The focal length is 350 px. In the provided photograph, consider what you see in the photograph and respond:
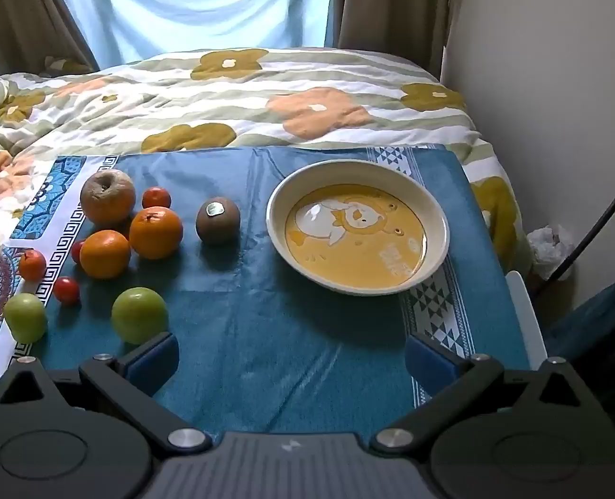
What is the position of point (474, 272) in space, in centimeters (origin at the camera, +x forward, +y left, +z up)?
(36.6, -18.8, -2.6)

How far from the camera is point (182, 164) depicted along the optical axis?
1.574ft

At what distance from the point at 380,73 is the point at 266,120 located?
1.703ft

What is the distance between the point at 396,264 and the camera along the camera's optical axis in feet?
1.22

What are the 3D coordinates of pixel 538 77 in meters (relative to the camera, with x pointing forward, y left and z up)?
(0.782, -0.686, 0.500)

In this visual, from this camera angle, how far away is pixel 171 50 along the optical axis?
1.44m

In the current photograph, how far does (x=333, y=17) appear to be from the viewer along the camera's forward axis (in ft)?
4.38

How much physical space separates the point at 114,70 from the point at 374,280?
1.37 meters

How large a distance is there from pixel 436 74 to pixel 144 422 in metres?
1.69

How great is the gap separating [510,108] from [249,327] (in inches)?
43.36

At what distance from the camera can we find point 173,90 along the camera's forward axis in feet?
3.43

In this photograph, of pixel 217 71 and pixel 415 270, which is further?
pixel 217 71

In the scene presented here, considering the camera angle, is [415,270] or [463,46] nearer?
[415,270]

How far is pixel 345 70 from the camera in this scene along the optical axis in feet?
3.65

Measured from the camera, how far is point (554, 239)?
76.9 cm

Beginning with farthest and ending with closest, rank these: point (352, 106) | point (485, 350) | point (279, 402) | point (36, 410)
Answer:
point (352, 106)
point (485, 350)
point (279, 402)
point (36, 410)

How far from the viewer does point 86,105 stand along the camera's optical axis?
963 mm

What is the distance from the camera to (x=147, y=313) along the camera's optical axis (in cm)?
28.5

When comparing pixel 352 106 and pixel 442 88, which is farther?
pixel 442 88

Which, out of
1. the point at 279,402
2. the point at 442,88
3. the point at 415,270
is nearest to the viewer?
the point at 279,402

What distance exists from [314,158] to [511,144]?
2.791ft

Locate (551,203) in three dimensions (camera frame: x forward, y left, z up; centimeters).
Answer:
(82.9, -69.7, 13.2)

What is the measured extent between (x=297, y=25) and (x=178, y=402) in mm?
1675
